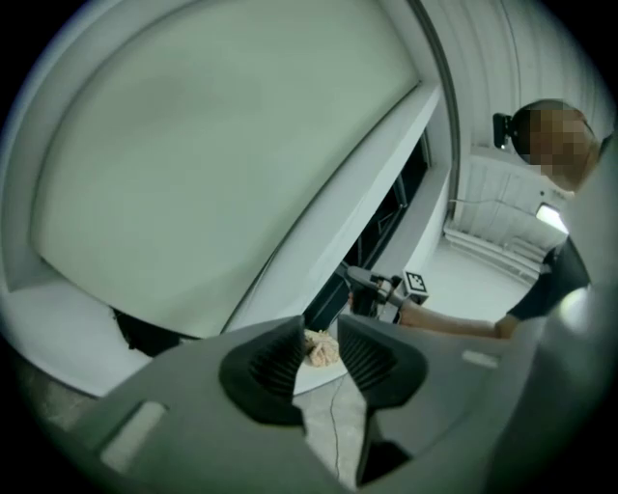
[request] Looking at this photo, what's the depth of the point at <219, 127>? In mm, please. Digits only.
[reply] 239
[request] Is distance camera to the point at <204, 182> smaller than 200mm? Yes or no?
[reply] No.
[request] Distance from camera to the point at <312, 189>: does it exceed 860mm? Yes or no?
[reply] No.
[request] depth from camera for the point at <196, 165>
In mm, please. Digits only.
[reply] 244
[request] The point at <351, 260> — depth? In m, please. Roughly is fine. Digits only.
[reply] 1.19
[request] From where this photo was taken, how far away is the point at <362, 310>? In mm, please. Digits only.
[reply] 299
